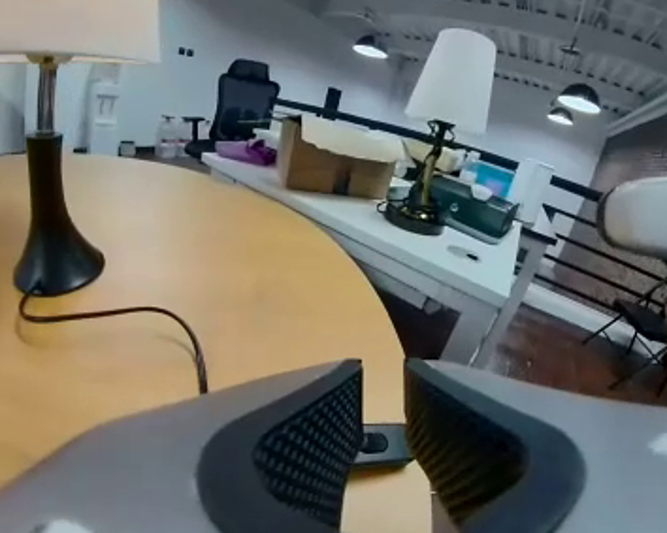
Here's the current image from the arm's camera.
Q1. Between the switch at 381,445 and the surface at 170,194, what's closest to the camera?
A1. The switch at 381,445

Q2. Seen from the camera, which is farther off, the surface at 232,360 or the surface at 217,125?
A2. The surface at 217,125

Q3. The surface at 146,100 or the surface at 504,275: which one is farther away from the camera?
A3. The surface at 146,100

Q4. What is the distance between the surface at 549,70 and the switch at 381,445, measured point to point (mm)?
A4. ~5565 millimeters

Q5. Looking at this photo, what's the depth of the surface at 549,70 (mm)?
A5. ~3092 millimeters

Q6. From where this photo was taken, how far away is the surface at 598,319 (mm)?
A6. ~1551 millimeters

